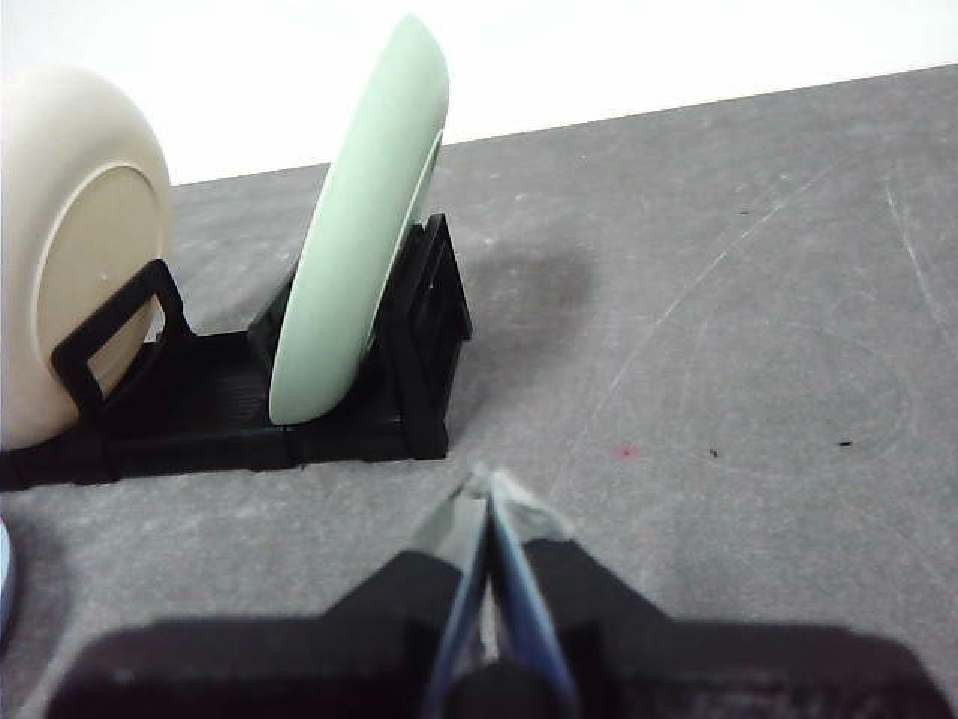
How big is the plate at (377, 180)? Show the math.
Physical size ≈ 17.3 cm
Edge pixels: (287, 423), (432, 37)
Size in pixels = sqrt((432 - 287)^2 + (423 - 37)^2) = 412 px
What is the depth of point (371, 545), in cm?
28.7
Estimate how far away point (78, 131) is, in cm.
30.1
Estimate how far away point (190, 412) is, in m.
0.39
